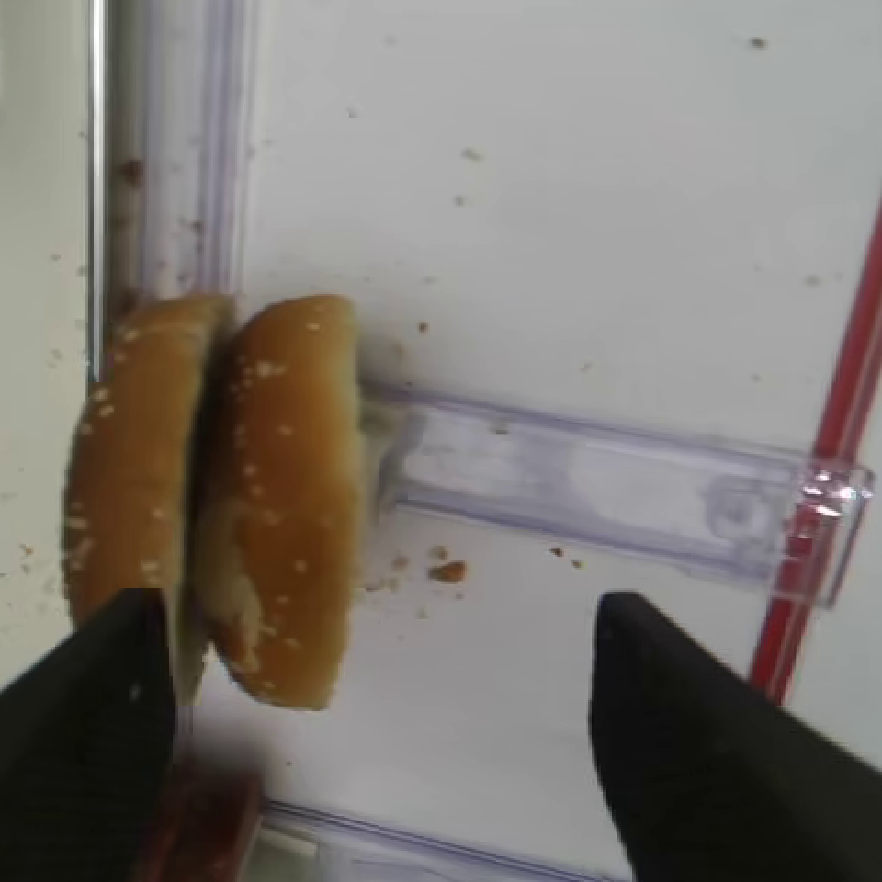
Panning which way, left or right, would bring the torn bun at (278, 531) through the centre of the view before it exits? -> left
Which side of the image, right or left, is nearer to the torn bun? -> left
